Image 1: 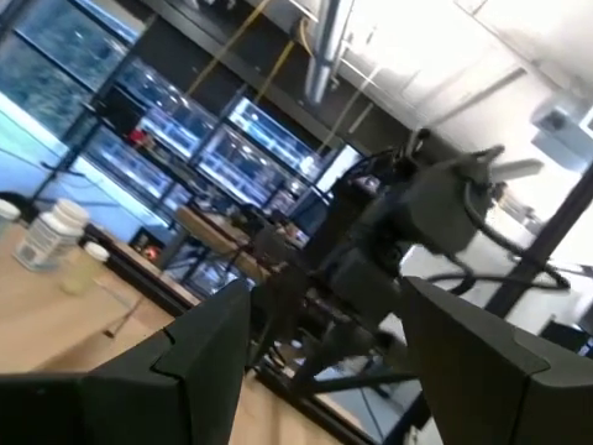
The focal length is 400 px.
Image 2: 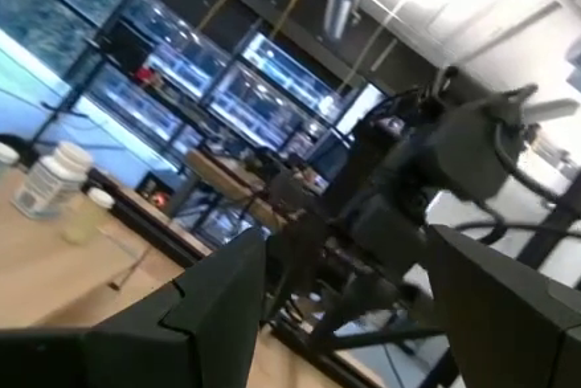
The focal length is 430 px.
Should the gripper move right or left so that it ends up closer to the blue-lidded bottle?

left

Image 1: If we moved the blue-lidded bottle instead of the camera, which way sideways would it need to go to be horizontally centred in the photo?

right

